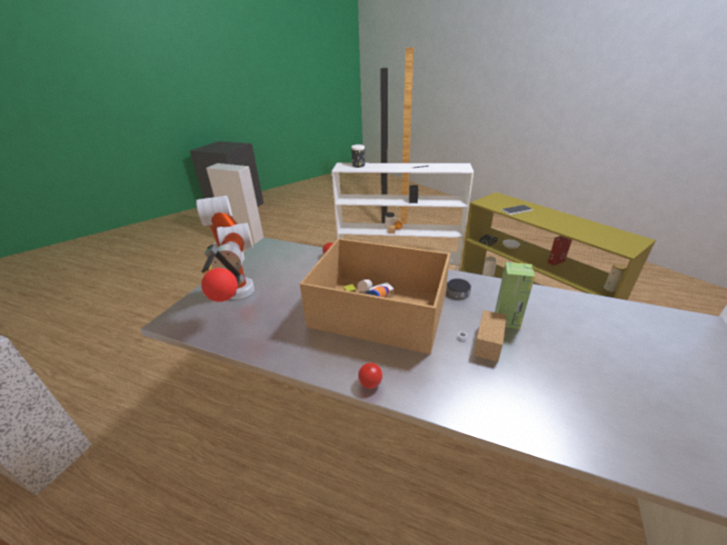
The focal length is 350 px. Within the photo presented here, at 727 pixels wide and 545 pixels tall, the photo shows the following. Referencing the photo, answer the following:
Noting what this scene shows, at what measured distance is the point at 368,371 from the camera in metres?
0.895

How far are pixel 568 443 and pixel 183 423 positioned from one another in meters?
1.691

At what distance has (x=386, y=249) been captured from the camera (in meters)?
1.223

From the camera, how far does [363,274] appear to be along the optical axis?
1316 mm

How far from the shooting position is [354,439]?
5.378 feet

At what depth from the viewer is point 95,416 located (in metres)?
1.787

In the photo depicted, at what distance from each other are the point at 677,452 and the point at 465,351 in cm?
48.8

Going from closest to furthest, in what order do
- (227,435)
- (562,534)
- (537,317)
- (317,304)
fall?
1. (317,304)
2. (537,317)
3. (562,534)
4. (227,435)

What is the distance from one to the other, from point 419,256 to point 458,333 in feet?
0.954

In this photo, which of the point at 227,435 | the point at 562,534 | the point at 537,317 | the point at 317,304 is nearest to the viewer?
the point at 317,304

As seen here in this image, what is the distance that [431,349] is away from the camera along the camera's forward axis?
39.53 inches

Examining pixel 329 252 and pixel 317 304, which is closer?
pixel 317 304

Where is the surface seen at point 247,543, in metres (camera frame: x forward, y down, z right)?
(1.307, 1.008, -0.431)

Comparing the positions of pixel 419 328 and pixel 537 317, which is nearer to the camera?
pixel 419 328

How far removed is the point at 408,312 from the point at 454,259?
65.60 inches

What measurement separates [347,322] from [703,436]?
34.56 inches

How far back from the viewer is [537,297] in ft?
4.003

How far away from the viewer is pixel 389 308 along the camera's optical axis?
974 mm

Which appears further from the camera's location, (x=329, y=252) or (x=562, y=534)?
(x=562, y=534)

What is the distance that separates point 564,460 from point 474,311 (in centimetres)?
50.4

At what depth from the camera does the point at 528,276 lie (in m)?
0.986

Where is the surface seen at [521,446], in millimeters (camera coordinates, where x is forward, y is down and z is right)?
(777, 385, 349)

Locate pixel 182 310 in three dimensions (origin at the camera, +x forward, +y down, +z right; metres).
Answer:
(1.225, 0.131, -0.632)
